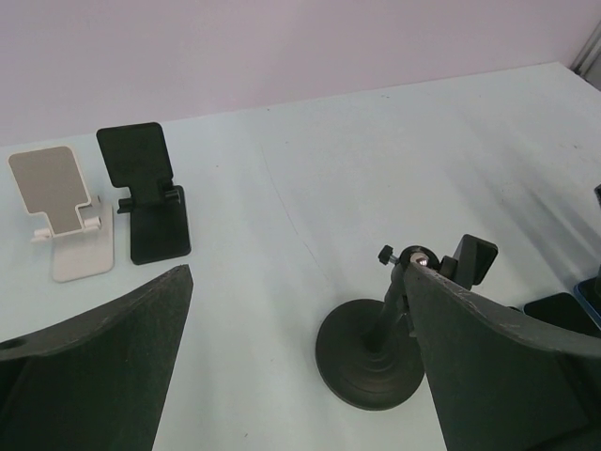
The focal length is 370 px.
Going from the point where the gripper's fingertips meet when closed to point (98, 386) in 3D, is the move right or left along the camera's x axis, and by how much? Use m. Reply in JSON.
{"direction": "left", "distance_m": 0.047}

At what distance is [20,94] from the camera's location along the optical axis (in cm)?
49.8

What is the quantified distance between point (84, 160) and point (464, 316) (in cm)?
58.2

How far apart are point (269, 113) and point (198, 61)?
0.452ft

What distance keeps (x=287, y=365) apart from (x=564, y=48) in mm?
835

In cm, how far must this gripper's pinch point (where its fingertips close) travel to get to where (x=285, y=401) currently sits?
24.6

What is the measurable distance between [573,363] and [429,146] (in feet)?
1.871

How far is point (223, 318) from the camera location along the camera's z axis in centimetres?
39.5

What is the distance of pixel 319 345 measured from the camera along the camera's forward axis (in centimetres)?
36.9

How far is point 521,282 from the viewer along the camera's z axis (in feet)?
1.429

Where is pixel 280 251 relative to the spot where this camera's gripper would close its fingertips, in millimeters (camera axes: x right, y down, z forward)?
(-27, 10, 302)

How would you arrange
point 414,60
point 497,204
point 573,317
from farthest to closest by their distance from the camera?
1. point 414,60
2. point 497,204
3. point 573,317

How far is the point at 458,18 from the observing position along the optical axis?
2.028 ft

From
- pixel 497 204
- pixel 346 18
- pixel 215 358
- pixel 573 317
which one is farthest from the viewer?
pixel 346 18

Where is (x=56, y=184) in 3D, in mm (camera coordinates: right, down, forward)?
(-263, -47, 387)

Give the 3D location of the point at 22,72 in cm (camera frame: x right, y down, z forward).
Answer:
(-37.2, -20.5, 48.0)

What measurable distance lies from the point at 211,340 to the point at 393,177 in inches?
13.30

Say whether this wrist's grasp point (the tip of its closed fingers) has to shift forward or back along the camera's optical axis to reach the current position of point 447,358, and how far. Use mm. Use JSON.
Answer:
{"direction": "back", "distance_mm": 36}

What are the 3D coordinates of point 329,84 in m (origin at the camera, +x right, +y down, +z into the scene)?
(0.044, -0.251, 0.636)

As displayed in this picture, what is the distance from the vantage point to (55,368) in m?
0.071

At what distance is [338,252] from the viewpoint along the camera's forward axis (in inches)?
17.87

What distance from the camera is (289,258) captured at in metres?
0.445

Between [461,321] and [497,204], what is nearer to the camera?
[461,321]

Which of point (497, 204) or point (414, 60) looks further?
point (414, 60)

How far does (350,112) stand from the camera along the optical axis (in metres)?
0.634

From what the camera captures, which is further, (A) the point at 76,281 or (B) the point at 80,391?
(A) the point at 76,281

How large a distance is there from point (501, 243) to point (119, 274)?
1.550 ft
